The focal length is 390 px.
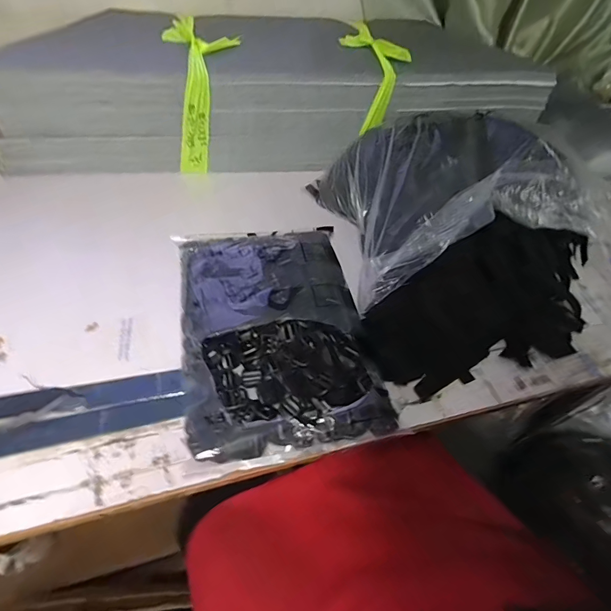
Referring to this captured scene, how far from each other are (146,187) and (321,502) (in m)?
0.67

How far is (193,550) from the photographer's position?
0.53 meters

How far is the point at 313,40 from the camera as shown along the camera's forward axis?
2.594 feet

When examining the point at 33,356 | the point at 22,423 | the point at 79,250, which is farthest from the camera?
the point at 79,250

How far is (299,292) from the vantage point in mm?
615

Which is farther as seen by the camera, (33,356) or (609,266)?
(609,266)

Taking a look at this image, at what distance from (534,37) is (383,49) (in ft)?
2.08

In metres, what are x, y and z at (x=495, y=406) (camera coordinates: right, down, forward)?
(0.282, 0.151, 0.587)

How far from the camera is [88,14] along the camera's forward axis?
0.80 m

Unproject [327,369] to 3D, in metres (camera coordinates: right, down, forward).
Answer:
(0.032, 0.092, 0.570)

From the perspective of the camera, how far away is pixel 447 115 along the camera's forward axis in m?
0.70

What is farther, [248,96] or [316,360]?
[248,96]

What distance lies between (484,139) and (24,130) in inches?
31.62

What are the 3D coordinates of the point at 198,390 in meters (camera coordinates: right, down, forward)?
(-0.144, 0.114, 0.531)

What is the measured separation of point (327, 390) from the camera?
1.806ft

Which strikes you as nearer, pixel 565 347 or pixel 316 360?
pixel 316 360

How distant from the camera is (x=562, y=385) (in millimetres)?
602

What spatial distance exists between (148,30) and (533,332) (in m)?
0.98

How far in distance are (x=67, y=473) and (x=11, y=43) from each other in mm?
847

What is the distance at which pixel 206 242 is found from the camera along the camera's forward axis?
0.66m

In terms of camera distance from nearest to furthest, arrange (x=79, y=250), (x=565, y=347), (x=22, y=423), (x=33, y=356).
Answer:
(x=22, y=423) → (x=33, y=356) → (x=565, y=347) → (x=79, y=250)

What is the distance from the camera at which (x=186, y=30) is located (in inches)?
30.05

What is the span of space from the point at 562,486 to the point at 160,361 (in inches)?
32.98
